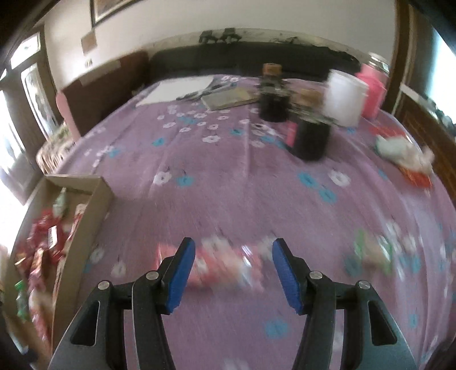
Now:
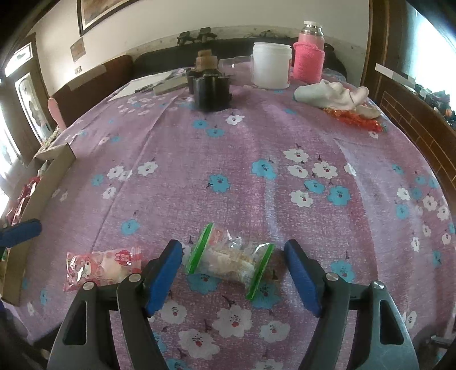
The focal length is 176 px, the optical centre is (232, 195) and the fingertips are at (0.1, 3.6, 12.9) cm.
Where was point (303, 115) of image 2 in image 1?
[389, 177]
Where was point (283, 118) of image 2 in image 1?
[379, 183]
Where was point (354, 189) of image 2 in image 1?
[422, 257]
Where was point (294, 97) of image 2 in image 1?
[378, 151]
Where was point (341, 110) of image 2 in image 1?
[412, 171]
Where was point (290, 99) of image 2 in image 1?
[372, 152]
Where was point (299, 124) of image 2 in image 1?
[390, 191]
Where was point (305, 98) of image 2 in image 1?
[387, 155]
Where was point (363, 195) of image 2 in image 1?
[426, 260]
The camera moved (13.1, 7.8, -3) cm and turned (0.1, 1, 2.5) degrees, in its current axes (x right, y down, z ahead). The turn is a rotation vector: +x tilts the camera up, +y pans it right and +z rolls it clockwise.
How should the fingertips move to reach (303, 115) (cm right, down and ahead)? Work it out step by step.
In image 1: (389, 177)
Lens distortion: too large to triangulate
Depth ≈ 22.3 cm
Right of the camera ≈ 10.4 cm
Down from the camera ≈ -11.9 cm
Offset = (right, down, depth) − fingertips = (10.4, -11.9, 22.3) − (0.1, 3.6, 12.9) = (10.3, -15.5, 9.4) cm
Would closing now pinch that exact spot? no
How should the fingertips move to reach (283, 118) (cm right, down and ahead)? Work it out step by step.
In image 1: (379, 183)
Lens distortion: too large to triangulate
Depth ≈ 21.7 cm
Right of the camera ≈ 6.9 cm
Down from the camera ≈ -10.6 cm
Offset = (right, down, depth) − fingertips = (6.9, -10.6, 21.7) − (0.1, 3.6, 12.9) = (6.8, -14.2, 8.8) cm
Would closing now pinch that exact spot? no
